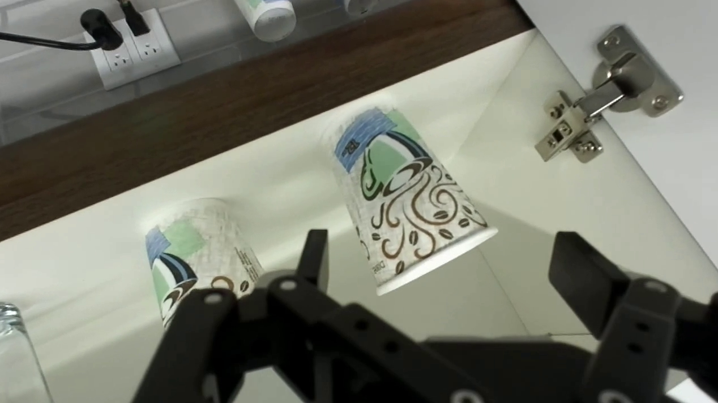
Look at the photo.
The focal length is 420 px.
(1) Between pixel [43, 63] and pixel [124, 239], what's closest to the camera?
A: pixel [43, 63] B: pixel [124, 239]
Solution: B
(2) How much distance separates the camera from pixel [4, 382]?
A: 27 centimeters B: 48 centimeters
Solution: A
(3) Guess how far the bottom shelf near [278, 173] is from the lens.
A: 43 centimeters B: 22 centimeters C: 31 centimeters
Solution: C
